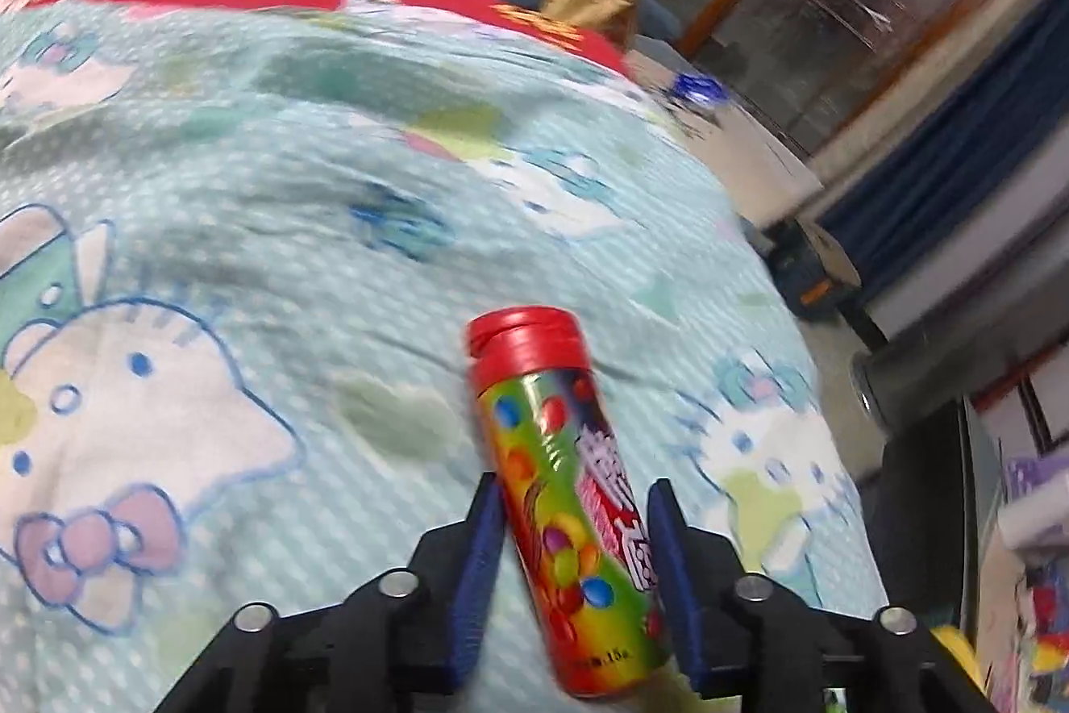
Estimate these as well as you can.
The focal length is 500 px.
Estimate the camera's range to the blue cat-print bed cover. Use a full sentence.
The estimated depth of the blue cat-print bed cover from the camera is 3.5 in.
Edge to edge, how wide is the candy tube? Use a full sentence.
A gripper closing on the candy tube needs an opening of about 1.2 in.
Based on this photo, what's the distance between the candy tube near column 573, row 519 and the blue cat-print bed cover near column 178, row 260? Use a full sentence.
The distance from the candy tube to the blue cat-print bed cover is 4.4 in.
